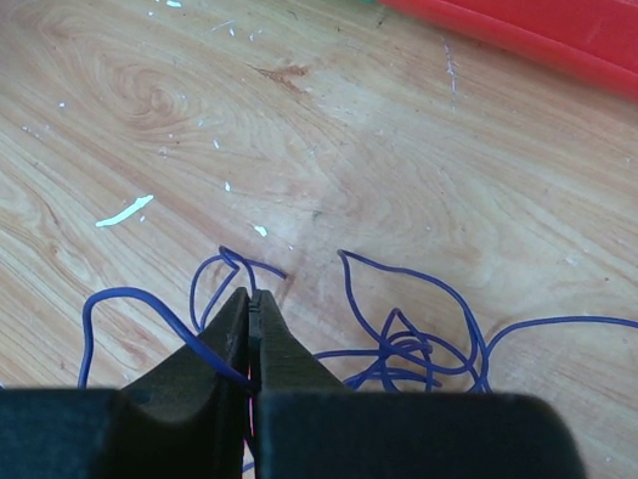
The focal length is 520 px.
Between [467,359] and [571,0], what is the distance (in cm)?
12.5

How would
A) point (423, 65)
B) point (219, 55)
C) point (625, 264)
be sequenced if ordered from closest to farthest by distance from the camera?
point (625, 264) < point (423, 65) < point (219, 55)

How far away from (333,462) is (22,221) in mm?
279

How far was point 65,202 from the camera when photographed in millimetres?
255

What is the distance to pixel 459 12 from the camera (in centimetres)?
18.3

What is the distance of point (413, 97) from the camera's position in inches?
8.57

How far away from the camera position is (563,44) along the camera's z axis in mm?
173

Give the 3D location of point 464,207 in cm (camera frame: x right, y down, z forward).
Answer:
(5.6, -1.3, 20.8)

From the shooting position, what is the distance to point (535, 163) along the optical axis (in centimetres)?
20.3

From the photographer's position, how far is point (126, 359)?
0.776 ft

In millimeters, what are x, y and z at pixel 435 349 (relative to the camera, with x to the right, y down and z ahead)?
(44, 42, 204)

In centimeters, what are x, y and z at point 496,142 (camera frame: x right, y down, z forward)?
(6.8, -3.7, 20.8)

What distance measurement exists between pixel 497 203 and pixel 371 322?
0.067m

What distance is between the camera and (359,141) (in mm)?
221

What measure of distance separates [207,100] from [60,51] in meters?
0.097

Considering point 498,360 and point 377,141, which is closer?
point 498,360

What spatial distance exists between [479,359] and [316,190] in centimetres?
9.2

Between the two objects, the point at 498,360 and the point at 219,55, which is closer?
the point at 498,360

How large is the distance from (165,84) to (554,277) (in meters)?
0.191

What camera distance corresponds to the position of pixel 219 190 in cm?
23.5

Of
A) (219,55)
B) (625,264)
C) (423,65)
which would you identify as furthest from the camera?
(219,55)

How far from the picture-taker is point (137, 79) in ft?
0.831

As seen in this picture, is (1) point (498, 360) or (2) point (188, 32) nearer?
(1) point (498, 360)
